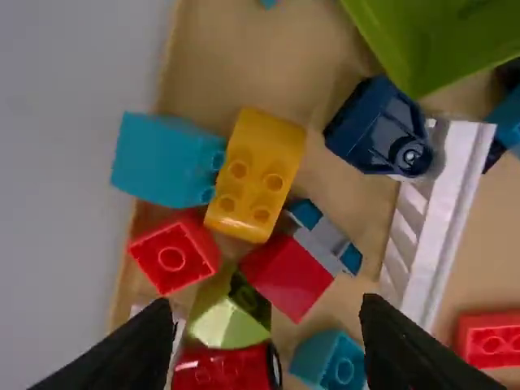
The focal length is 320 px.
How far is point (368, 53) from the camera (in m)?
0.14
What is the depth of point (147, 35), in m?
0.14
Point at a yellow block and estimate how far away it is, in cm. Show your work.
Location: (266, 145)
Edge pixels: (236, 237), (275, 118)
Apparent size = √((275 - 236)² + (237 - 118)²) = 125 px
Real size ≈ 5.8 cm
Distance from the camera = focal length · real size / apparent size = 320 · 5.8 / 125 = 14.8 cm
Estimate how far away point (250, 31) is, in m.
0.14
